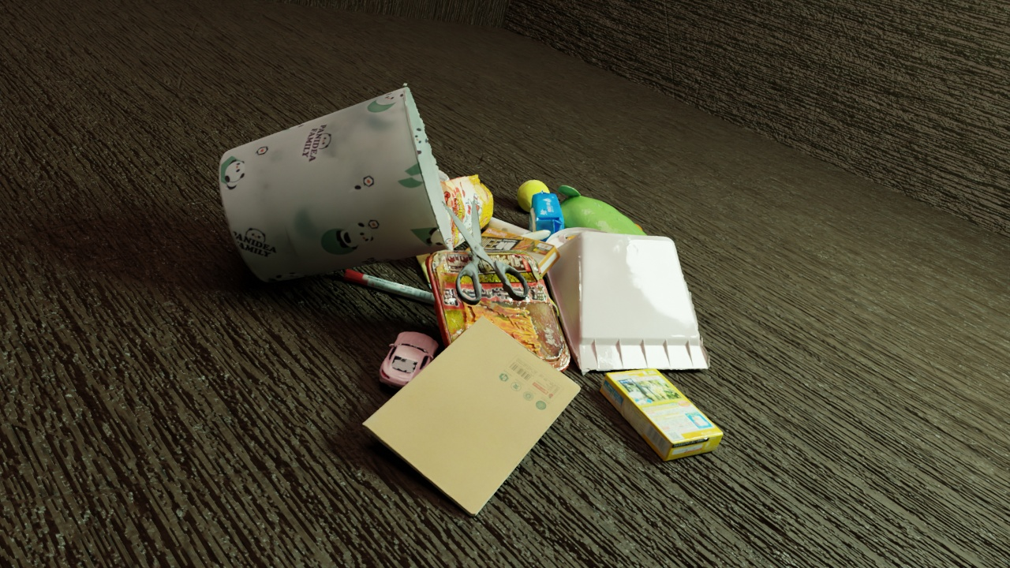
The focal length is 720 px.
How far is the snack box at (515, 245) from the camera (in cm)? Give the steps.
Opposite edges: (482, 232), (554, 263)
True size ≈ 11.8 cm
Apparent size = √((554 − 482)² + (263 − 232)²) = 78 px
Distance from the camera = focal length × true size / apparent size = 720 × 11.8 / 78 = 108.9 cm
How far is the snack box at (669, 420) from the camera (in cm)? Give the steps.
Opposite edges: (614, 372), (701, 454)
True size ≈ 15.1 cm
Apparent size = √((701 − 614)² + (454 − 372)²) = 120 px
Distance from the camera = focal length × true size / apparent size = 720 × 15.1 / 120 = 90.6 cm
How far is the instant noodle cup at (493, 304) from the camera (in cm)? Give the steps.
Opposite edges: (422, 256), (567, 367)
True size ≈ 23.3 cm
Apparent size = √((567 − 422)² + (367 − 256)²) = 183 px
Distance from the camera = focal length × true size / apparent size = 720 × 23.3 / 183 = 91.7 cm
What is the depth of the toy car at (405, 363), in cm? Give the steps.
Opposite edges: (425, 334), (386, 384)
True size ≈ 7.8 cm
Apparent size = √((425 − 386)² + (384 − 334)²) = 63 px
Distance from the camera = focal length × true size / apparent size = 720 × 7.8 / 63 = 89.1 cm
